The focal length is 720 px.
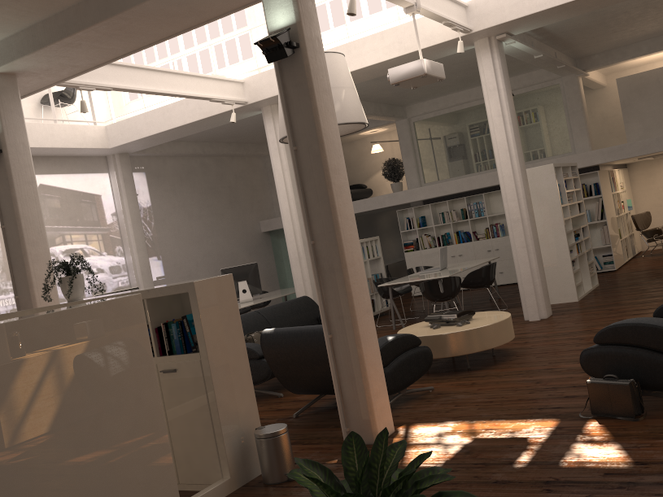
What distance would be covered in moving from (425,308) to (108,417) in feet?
40.5

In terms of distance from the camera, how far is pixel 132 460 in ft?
18.4

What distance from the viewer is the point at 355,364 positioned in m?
7.10

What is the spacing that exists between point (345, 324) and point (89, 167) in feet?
38.9

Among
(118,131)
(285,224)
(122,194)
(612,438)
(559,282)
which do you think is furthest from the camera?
(122,194)

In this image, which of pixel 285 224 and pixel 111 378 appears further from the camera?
pixel 285 224

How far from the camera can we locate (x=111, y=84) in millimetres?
11478

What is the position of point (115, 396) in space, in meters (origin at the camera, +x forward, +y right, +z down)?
(5.57, -1.65, 1.13)

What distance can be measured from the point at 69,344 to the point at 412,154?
1596 centimetres

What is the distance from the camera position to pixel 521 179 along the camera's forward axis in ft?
40.8

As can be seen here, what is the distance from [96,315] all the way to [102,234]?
12188 millimetres

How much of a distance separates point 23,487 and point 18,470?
0.39ft

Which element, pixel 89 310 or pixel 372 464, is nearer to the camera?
pixel 372 464

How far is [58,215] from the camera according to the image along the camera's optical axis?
1619 cm

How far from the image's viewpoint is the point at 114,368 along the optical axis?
18.4 feet

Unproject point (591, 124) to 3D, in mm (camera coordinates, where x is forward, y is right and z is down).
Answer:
(21467, 7842, -3725)

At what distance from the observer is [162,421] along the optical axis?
593 cm

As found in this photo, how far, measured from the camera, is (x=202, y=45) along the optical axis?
1626cm

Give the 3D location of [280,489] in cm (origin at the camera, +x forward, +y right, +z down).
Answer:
(632, -45, 210)

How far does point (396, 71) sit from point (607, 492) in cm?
647

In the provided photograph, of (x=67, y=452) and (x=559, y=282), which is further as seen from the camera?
(x=559, y=282)

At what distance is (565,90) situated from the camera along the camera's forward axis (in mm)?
17955

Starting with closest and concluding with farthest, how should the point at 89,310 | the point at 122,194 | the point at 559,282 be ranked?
the point at 89,310, the point at 559,282, the point at 122,194
